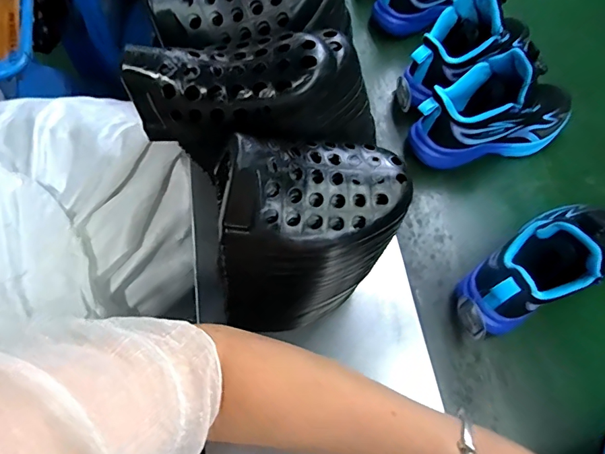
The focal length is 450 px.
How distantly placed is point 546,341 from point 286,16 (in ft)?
1.658

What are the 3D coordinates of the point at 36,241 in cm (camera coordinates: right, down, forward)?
(-32.5, 1.8, 54.7)

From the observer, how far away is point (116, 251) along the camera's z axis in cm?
55.7

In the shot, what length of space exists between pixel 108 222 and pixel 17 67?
0.557 metres

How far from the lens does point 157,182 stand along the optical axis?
1.911 feet

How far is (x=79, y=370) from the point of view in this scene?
0.658 feet

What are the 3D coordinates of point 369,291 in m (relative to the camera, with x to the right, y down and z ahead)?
(0.075, 0.072, 0.502)

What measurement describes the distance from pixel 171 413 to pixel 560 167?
0.609m

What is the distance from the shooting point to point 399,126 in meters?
0.650

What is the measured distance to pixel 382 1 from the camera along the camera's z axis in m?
0.692

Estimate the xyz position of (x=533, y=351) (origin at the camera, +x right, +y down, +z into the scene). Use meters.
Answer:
(0.300, 0.162, 0.581)

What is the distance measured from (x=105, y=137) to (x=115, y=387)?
1.666 feet

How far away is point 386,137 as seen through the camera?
62.8 centimetres

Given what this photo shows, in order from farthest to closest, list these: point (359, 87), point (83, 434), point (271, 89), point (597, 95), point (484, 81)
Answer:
point (597, 95) → point (484, 81) → point (359, 87) → point (271, 89) → point (83, 434)

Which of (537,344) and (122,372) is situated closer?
(122,372)

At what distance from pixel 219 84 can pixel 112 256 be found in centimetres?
33.9

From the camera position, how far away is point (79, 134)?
25.40 inches

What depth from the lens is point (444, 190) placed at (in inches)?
23.90

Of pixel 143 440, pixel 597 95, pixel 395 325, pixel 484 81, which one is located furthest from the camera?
pixel 597 95

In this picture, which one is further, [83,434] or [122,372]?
[122,372]

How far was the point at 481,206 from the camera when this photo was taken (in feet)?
1.959

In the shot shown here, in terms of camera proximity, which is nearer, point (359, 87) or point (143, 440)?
point (143, 440)
